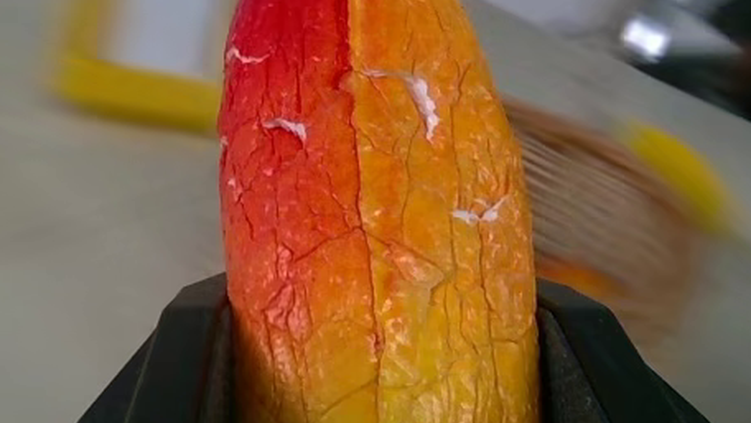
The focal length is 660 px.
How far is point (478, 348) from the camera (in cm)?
6.7
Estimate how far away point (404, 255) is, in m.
0.067
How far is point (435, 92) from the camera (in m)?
0.075
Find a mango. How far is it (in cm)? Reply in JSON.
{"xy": [374, 310], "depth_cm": 6.6}
